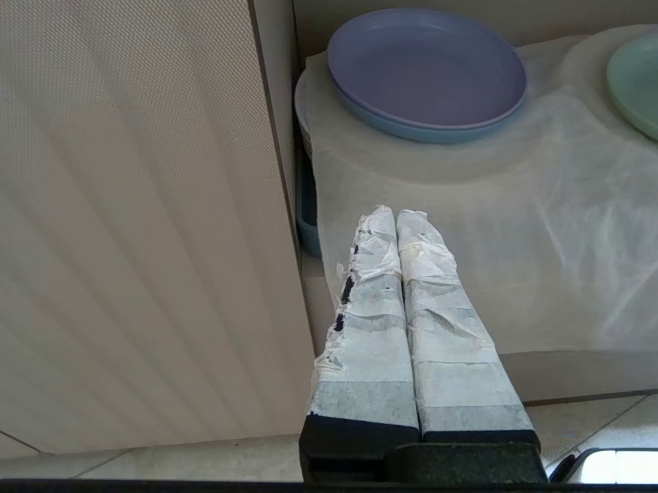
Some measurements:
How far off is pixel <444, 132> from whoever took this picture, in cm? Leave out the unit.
38.0
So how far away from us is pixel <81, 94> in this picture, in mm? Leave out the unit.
256
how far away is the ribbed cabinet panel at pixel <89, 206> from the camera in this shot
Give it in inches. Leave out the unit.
12.8
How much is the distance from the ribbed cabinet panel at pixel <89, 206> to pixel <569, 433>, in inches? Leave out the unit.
28.4
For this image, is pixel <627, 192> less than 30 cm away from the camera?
Nope
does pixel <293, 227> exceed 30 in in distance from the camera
Nope
